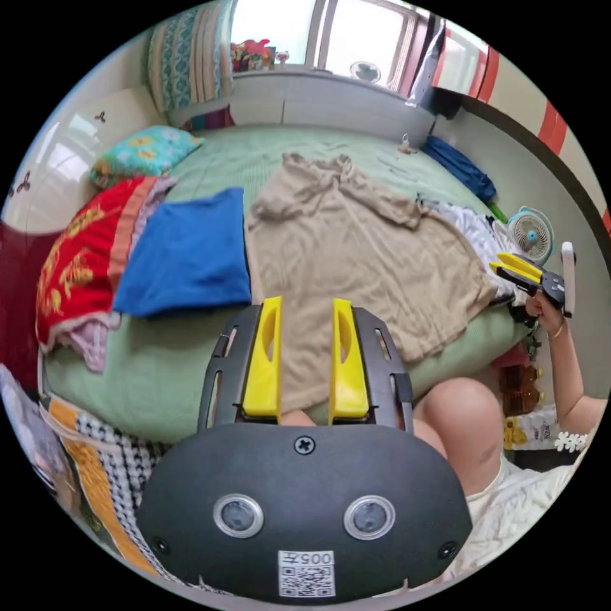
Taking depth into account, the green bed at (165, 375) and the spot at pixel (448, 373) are 23.2 inches apart.
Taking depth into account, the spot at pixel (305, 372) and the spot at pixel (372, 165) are 37.5 inches apart.
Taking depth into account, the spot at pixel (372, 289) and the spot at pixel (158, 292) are 16.3 inches apart.
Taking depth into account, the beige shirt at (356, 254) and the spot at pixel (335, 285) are 3.9 inches apart.
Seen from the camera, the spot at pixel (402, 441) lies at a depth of 1.8 inches.
